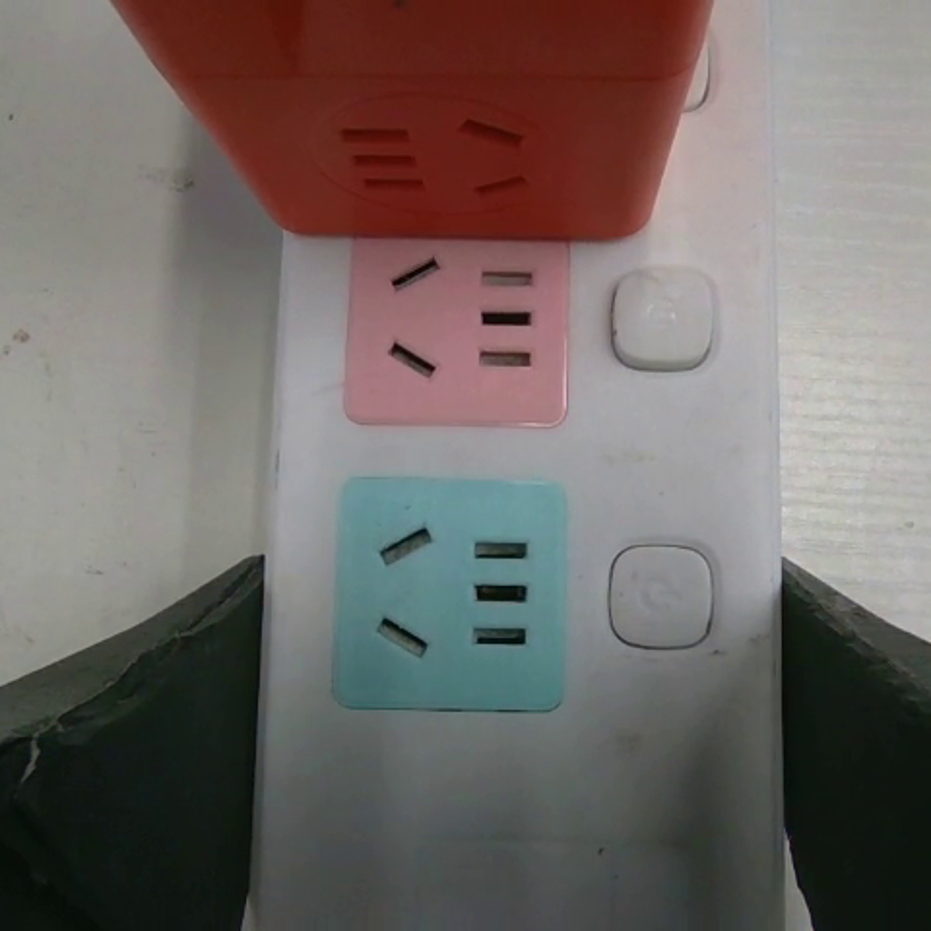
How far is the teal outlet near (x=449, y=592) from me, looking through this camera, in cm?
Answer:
12.3 cm.
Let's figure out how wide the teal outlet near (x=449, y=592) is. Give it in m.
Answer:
0.033 m.
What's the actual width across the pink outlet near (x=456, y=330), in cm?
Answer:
3.3 cm.
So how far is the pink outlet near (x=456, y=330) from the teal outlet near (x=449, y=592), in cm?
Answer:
3.9 cm.
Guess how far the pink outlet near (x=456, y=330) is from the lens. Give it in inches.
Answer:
5.0 in.
